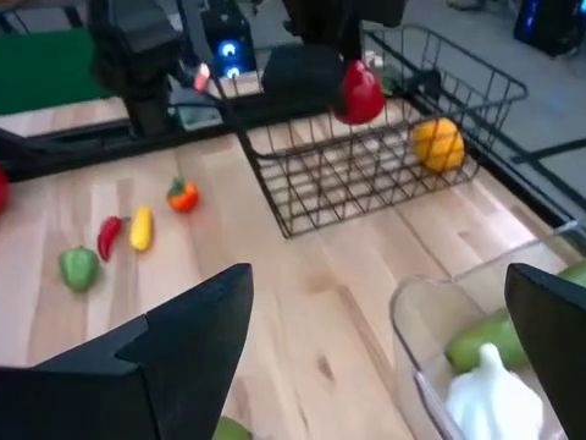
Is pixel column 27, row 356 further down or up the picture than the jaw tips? In the picture, pixel column 27, row 356 appears further down.
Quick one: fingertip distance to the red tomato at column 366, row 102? It's 34.4 centimetres.
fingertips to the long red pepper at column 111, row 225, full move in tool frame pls Shift 25.7 centimetres left, 9.2 centimetres down and 27.8 centimetres forward.
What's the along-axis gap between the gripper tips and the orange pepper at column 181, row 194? Looks like 30.5 centimetres.
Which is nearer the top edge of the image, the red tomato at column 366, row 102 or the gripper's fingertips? The red tomato at column 366, row 102 is closer to the top edge than the gripper's fingertips.
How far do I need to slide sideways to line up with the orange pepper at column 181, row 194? I'd say 19.3 centimetres left.
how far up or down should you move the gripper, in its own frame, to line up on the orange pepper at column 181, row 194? For the arm to point straight at the orange pepper at column 181, row 194, its up/down shift in the tool frame is 6.8 centimetres down.
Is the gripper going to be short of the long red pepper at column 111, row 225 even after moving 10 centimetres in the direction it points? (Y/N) Y.
